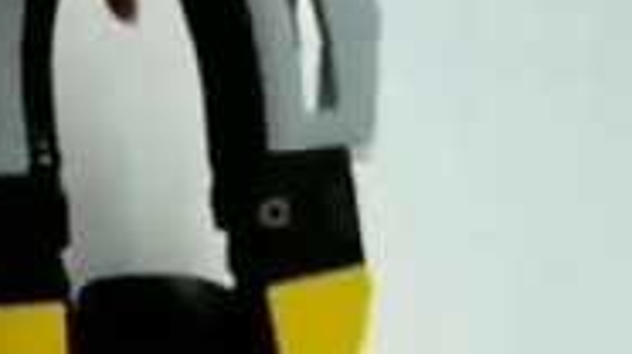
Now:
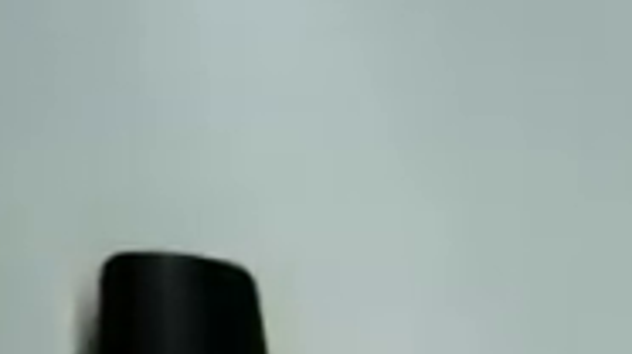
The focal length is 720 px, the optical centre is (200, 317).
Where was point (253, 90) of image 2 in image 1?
out of view
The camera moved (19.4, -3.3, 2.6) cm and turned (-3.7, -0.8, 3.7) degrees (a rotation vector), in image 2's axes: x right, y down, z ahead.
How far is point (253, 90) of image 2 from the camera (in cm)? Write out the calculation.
Same point in image 1: out of view, so can't triangulate
Depth ~ 23.5 cm
